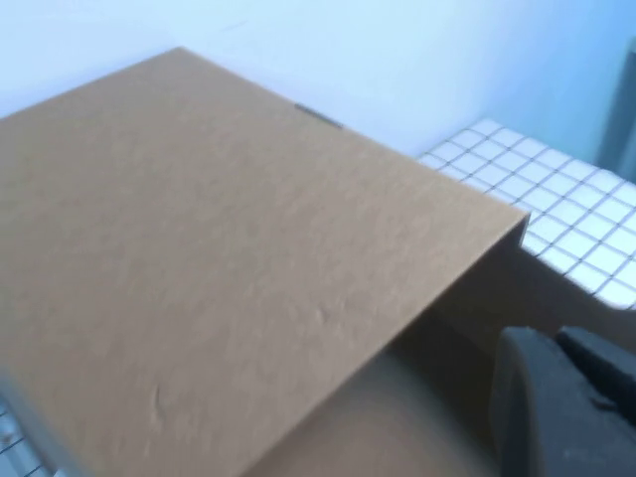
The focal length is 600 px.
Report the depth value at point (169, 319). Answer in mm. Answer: From the viewpoint of this photo, point (169, 319) is 303 mm away.
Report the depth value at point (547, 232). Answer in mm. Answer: From the viewpoint of this photo, point (547, 232) is 691 mm away.
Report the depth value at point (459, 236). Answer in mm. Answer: From the viewpoint of this photo, point (459, 236) is 336 mm away.
